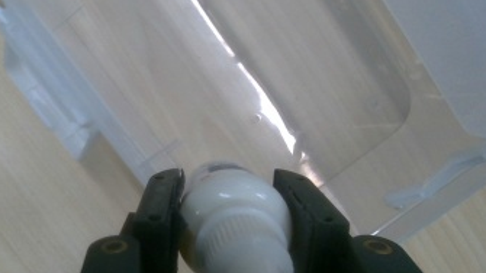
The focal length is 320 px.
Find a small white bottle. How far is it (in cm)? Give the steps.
Position in the image: (234, 211)
Opposite edges: (183, 243), (287, 243)
Apparent size = 287 - 183 = 104 px
Actual size ≈ 2.7 cm
Distance from the camera = focal length * actual size / apparent size = 320 * 2.7 / 104 = 8.3 cm
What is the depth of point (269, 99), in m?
0.239
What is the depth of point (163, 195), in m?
0.088
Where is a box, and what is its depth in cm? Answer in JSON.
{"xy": [343, 90], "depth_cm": 23.9}
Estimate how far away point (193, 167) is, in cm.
24.4
